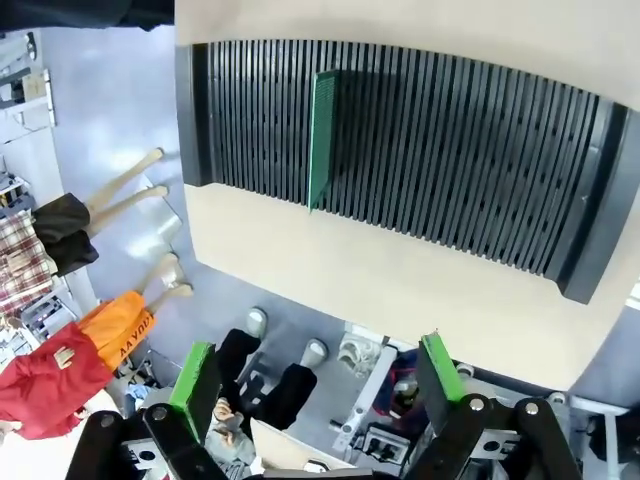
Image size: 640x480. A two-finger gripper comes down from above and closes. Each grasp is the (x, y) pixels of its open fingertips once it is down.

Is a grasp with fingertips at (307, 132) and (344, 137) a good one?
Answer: Yes

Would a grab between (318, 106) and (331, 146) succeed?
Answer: No

